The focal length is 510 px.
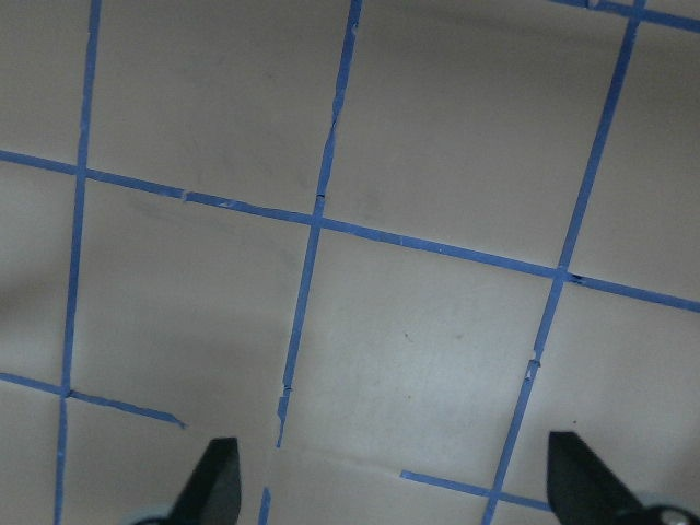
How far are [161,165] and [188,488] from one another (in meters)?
0.43

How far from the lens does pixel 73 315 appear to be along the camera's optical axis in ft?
1.75

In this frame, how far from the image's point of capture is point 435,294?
49.9 centimetres

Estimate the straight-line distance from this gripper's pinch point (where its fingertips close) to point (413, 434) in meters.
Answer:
0.39

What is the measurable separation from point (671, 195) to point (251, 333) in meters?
0.42

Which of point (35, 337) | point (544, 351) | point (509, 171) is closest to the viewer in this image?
point (509, 171)

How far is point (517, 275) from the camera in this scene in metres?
0.49

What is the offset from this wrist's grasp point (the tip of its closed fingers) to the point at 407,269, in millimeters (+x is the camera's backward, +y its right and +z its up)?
(-336, 40, 50)

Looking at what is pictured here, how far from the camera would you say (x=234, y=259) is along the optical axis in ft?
1.66

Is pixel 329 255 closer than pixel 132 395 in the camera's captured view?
Yes

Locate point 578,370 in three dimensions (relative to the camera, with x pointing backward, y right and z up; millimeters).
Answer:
(-503, 221, -110)

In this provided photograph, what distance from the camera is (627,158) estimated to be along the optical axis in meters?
0.46

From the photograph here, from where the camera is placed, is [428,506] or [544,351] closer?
[544,351]

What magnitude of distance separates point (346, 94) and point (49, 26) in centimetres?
28.9

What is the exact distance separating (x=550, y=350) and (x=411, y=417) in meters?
0.16

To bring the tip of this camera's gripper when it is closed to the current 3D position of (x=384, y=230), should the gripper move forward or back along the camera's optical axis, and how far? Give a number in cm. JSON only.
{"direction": "forward", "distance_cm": 33.0}

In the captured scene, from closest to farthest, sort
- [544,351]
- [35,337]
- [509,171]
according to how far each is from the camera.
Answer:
[509,171] < [544,351] < [35,337]

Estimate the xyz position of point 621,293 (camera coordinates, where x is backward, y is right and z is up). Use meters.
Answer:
(-0.484, 0.255, -0.033)

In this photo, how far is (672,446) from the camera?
51.1cm

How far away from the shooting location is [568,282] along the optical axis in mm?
487

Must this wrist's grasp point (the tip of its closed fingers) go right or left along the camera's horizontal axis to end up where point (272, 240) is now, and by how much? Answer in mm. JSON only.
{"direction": "left", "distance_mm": 93}

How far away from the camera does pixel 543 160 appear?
1.529ft

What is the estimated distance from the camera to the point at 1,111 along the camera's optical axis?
494 mm

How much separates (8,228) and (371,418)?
42.4 centimetres

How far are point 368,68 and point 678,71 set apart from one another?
0.900ft

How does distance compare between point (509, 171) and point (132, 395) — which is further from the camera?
point (132, 395)

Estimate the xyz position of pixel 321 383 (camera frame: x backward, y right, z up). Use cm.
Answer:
(-52.6, -3.6, -12.9)
